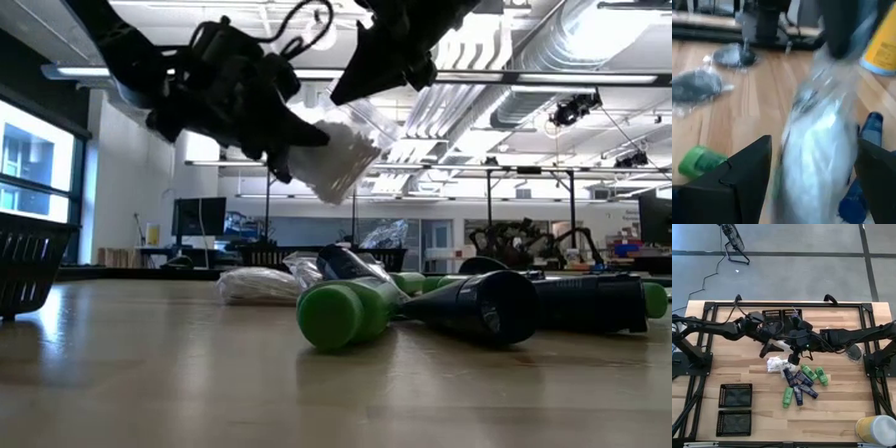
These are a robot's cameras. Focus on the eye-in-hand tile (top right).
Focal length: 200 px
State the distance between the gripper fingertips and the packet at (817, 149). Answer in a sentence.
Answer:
I estimate 4.2 centimetres.
